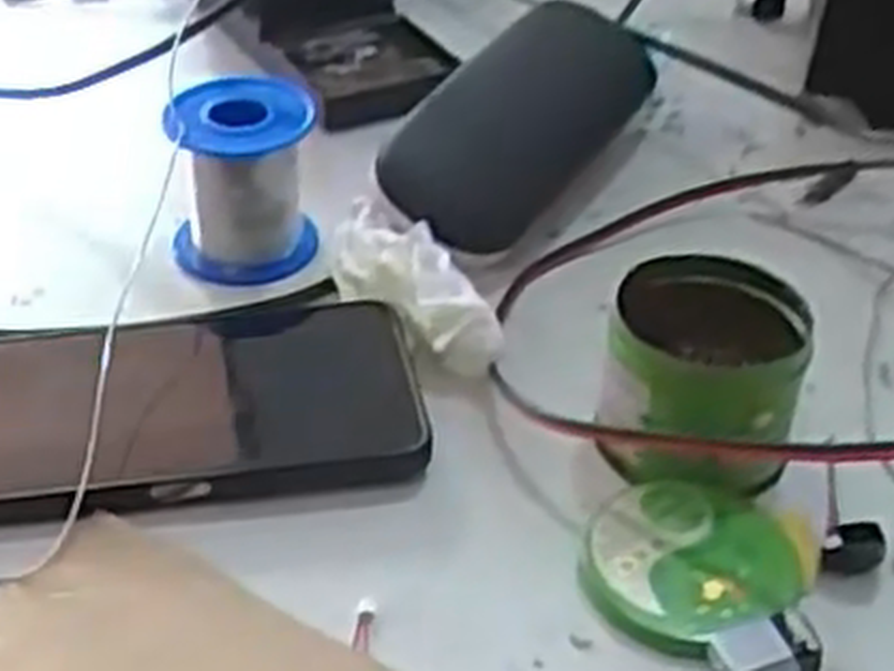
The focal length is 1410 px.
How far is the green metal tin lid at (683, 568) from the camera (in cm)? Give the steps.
Endpoints: (578, 568), (818, 568)
Physical size ≈ 6.5 cm
Size in the image = 818 - 578 = 240 px
Distance = focal length * physical size / size in the image = 1410 * 6.5 / 240 = 38.2 cm
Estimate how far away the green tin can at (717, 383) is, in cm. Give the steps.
Endpoints: (704, 254), (704, 483)
Physical size ≈ 6.8 cm
Size in the image = 483 - 254 = 229 px
Distance = focal length * physical size / size in the image = 1410 * 6.8 / 229 = 41.9 cm
